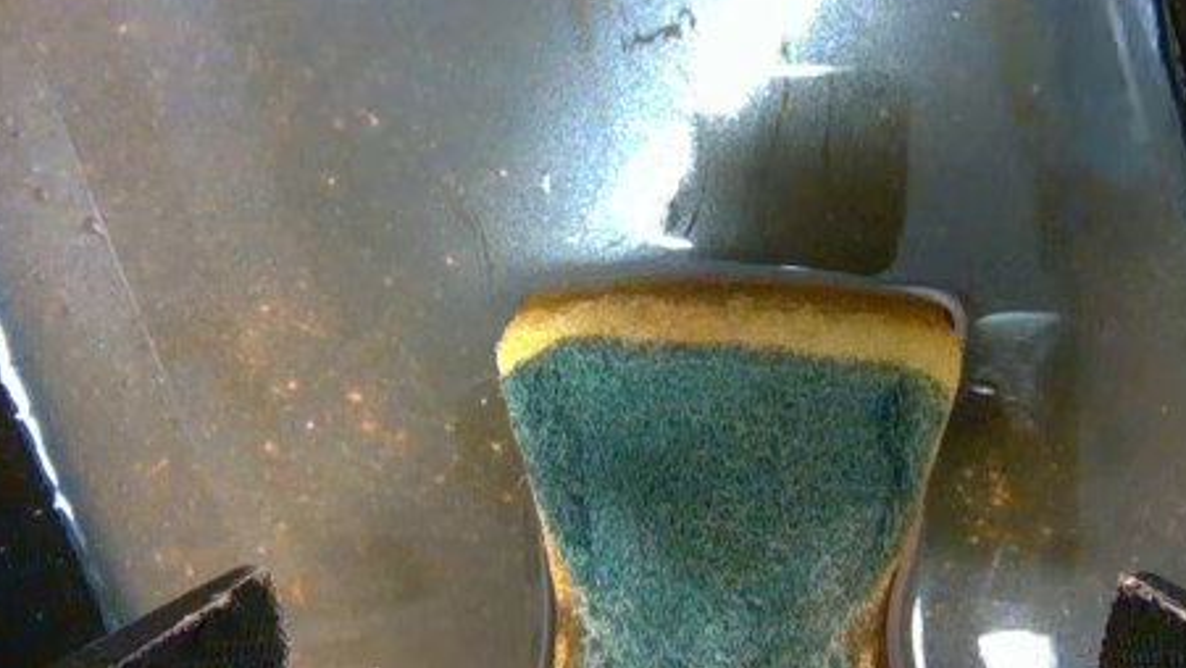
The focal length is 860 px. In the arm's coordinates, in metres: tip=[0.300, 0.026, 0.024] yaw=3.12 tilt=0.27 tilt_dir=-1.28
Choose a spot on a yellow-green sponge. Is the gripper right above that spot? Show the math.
Yellow-green sponge: at (737, 490)
Going straight down, the gripper lands at: (694, 576)
Gap right in the picture ≈ 0.006 m
Gap up in the picture ≈ 0.011 m
Picture right, in the arm's axes = (cos(yaw), sin(yaw)) = (cos(3.12), sin(3.12)) = (-1.000, 0.022)
Picture up, in the arm's axes = (-sin(yaw), cos(yaw)) = (-0.022, -1.000)
Move = gap right × picture right + gap up × picture up = 0.006 × (-1.000, 0.022) + 0.011 × (-0.022, -1.000) = (-0.006, -0.011) m
New position = tip + move = (0.300, 0.026) + (-0.006, -0.011) = (0.294, 0.015) m
Distance to move = √((-0.006)² + (-0.011)²) = 0.013 m
Lined up (within 0.02 m)? 0.013 < 0.02, so yes
